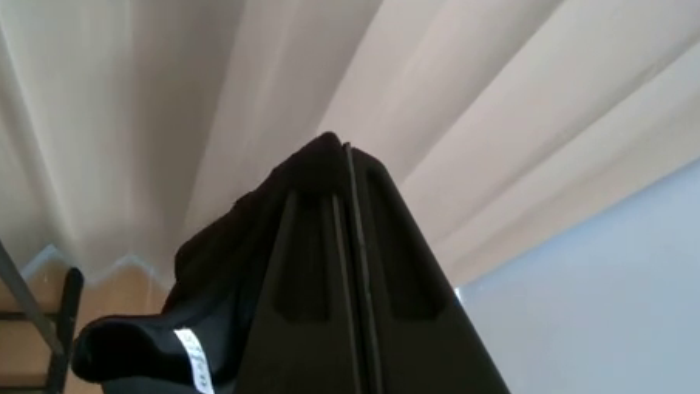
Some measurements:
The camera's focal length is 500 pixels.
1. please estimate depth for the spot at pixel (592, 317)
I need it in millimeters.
1064 millimeters
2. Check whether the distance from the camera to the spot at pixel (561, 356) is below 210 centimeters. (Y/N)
Y
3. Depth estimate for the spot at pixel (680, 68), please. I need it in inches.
27.5 inches
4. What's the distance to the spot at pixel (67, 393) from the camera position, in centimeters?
110.6 centimeters
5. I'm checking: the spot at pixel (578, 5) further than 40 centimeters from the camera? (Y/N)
Y
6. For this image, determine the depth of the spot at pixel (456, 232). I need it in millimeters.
1127 millimeters
